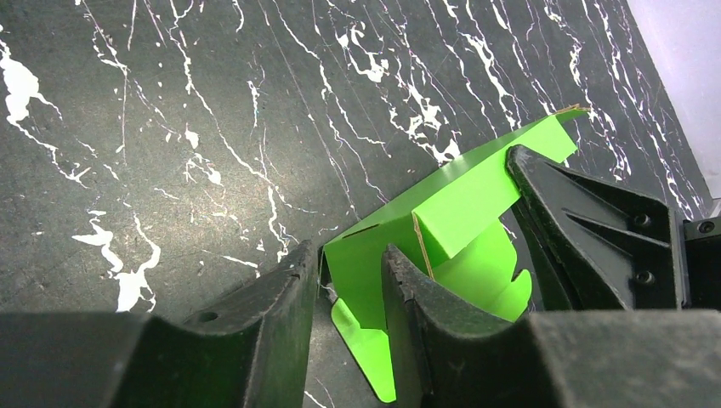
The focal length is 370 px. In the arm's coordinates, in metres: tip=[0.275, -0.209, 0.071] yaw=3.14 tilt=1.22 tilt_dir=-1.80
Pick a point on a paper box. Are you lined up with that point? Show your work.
Paper box: pixel (439, 221)
Where the gripper would land, going straight down: (293, 265)
Gap right in the image ≈ 0.024 m
Gap up in the image ≈ 0.010 m
Image right, in the arm's axes = (cos(yaw), sin(yaw)) = (cos(3.14), sin(3.14)) = (-1.000, 0.002)
Image up, in the arm's axes = (-sin(yaw), cos(yaw)) = (-0.002, -1.000)
Move = gap right * image right + gap up * image up = 0.024 * (-1.000, 0.002) + 0.010 * (-0.002, -1.000) = (-0.024, -0.010) m
Target = tip + move = (0.275, -0.209) + (-0.024, -0.010) = (0.251, -0.219) m
Distance to move = sqrt((-0.024)^2 + (-0.010)^2) = 0.026 m
Lined up (within 0.02 m)? 0.026 >= 0.02, so no
